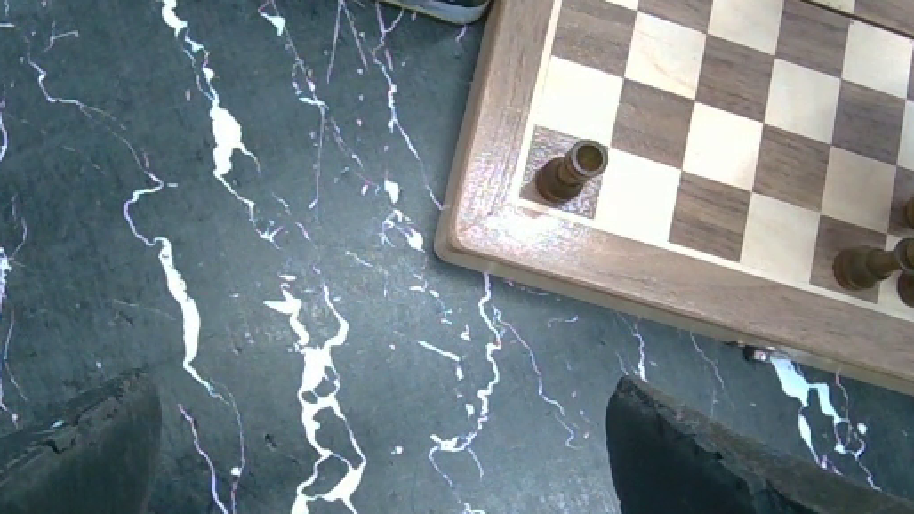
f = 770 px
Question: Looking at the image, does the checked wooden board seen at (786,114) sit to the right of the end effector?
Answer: yes

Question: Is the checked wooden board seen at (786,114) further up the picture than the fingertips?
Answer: yes

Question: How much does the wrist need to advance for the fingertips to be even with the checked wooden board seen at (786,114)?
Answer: 17.4 cm

